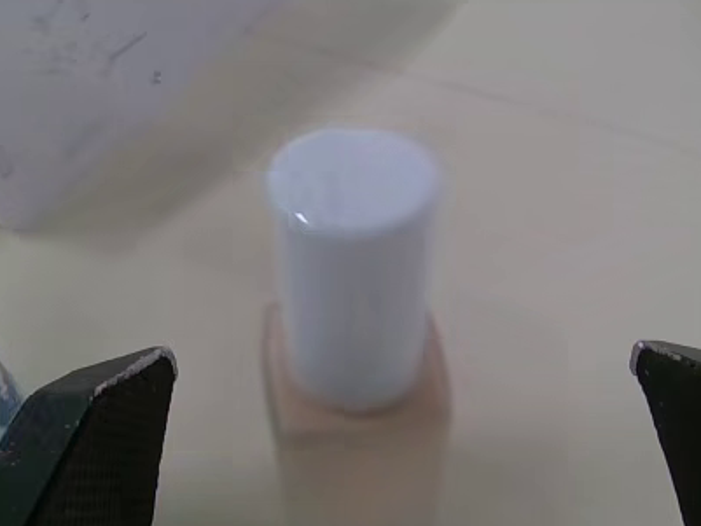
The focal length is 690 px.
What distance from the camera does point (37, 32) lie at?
0.23m

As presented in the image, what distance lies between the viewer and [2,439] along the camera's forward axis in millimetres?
67

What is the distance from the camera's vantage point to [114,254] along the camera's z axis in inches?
9.62

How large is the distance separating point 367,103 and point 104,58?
0.11 m

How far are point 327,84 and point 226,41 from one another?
0.05 m

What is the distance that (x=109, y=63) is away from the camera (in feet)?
0.85

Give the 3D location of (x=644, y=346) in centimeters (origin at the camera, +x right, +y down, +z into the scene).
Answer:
(4.3, 1.2, 10.0)

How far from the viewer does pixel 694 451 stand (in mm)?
86

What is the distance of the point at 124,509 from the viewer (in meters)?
0.08

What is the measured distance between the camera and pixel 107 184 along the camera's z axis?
27.1 centimetres

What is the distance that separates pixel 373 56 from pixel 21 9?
0.16 metres

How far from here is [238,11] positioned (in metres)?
0.33

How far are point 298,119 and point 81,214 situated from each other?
9.8cm

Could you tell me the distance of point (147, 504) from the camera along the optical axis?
0.09 m

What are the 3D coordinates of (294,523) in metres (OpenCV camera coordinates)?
(-0.014, 0.065, 0.169)

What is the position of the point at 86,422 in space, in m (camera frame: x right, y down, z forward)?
(-0.027, 0.016, 0.070)
